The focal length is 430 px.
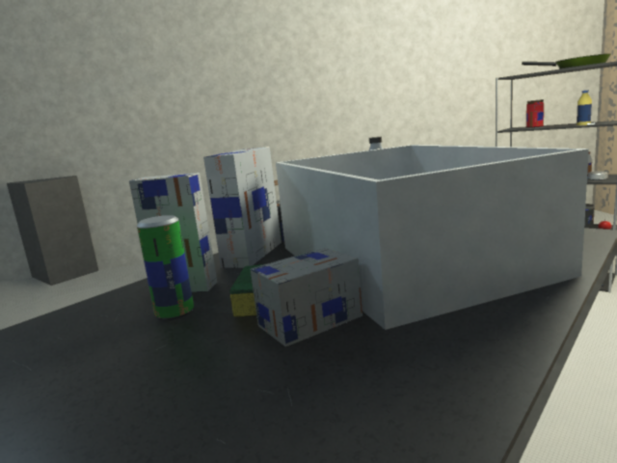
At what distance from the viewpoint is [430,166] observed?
33.55 inches

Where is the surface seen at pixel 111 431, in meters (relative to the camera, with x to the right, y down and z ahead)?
(-0.168, 0.170, 0.369)

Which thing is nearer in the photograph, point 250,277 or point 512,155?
point 250,277

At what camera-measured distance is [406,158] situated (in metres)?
0.91

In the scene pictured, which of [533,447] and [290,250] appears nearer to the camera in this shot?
[290,250]

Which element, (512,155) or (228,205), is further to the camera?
(228,205)

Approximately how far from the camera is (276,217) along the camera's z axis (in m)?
0.88

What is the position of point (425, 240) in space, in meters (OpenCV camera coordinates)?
(0.132, 0.010, 0.489)

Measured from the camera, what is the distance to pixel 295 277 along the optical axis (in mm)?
472

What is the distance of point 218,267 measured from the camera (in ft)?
2.57

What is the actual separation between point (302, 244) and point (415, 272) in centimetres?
28.9

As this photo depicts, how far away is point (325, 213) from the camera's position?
0.61 metres

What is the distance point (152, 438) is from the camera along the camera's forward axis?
1.165ft

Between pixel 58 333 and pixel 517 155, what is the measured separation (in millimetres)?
692

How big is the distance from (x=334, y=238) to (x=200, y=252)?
0.684 ft

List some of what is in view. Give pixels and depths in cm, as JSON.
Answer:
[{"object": "can", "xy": [166, 266], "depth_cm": 56.1}, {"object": "box", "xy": [307, 294], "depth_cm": 48.3}]

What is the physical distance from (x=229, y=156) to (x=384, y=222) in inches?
13.72

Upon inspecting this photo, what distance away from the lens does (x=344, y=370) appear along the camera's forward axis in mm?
422
